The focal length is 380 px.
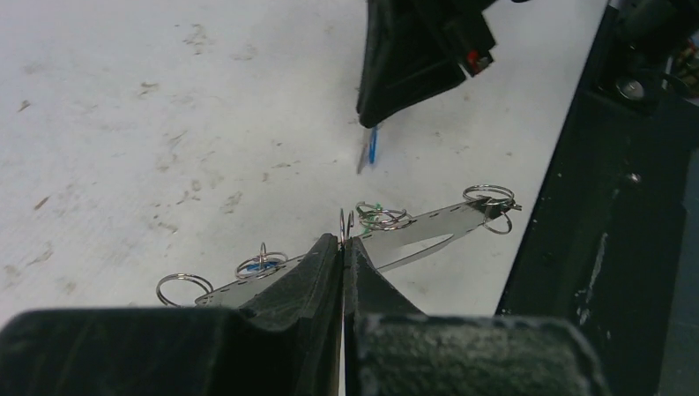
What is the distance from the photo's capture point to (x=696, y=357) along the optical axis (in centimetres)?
30.2

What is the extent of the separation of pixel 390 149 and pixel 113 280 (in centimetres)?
24.2

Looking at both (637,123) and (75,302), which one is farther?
(637,123)

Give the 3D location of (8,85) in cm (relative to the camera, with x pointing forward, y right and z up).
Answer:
(32.4, -28.8, 9.4)

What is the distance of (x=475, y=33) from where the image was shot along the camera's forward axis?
0.222m

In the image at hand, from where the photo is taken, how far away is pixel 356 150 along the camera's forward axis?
339 millimetres

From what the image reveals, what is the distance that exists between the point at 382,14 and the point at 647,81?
35.2 cm

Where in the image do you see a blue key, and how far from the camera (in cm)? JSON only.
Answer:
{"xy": [370, 148], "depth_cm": 34.0}

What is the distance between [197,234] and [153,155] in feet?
0.260

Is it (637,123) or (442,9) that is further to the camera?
(637,123)

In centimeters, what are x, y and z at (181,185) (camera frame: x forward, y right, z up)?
(30.9, -13.5, 1.0)

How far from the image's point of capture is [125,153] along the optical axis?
12.34 inches

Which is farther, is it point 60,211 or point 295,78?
point 295,78

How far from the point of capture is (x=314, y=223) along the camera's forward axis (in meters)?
0.310

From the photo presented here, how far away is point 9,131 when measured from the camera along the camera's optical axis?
1.013 feet

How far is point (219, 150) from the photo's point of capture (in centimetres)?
32.4

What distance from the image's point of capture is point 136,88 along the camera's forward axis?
0.337 metres

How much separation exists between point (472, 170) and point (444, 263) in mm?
92
